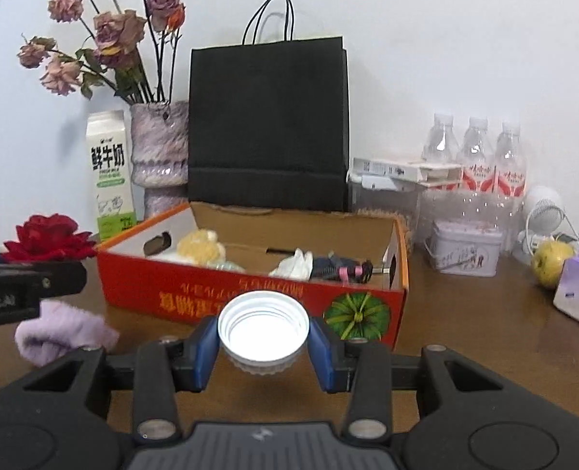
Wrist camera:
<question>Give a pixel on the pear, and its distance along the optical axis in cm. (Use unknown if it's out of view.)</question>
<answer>(x=552, y=261), 40.0 cm</answer>
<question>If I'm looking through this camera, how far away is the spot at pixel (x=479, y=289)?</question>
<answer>43.7 cm</answer>
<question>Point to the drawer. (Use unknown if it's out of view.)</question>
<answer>unknown</answer>
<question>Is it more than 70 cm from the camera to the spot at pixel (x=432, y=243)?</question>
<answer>no</answer>
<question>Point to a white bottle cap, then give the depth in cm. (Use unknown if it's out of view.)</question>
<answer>(x=262, y=328), 14.1 cm</answer>
